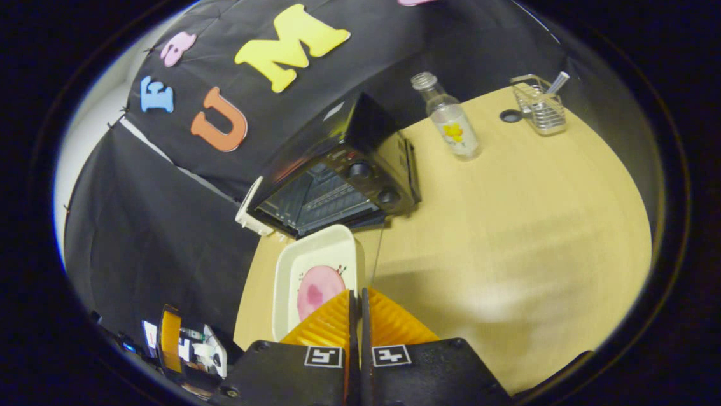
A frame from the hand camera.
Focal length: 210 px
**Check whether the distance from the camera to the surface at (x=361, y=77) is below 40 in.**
yes

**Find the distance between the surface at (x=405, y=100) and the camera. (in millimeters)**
The camera is 584 mm from the surface at (x=405, y=100).

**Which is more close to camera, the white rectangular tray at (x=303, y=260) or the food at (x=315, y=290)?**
That would be the food.

